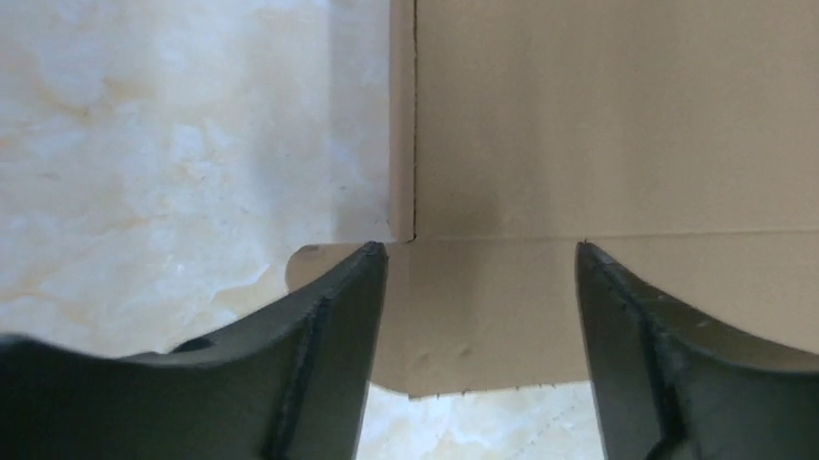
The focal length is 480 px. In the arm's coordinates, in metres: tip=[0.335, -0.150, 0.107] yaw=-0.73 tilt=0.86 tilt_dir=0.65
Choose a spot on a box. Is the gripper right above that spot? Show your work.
Box: pixel (666, 91)
Going straight down, the gripper lands at: (462, 243)
Error right in the image ~ 0.084 m
Error up in the image ~ 0.059 m
Image right, in the arm's axes = (cos(yaw), sin(yaw)) = (cos(-0.73), sin(-0.73)) = (0.745, -0.667)
Image up, in the arm's axes = (-sin(yaw), cos(yaw)) = (0.667, 0.745)
Move = error right * image right + error up * image up = 0.084 * (0.745, -0.667) + 0.059 * (0.667, 0.745) = (0.102, -0.012) m
Goal = tip + move = (0.335, -0.150) + (0.102, -0.012) = (0.437, -0.162) m
Length of the move = sqrt(0.102**2 + (-0.012)**2) = 0.103 m
Lined up (within 0.02 m)? 0.103 >= 0.02, so no
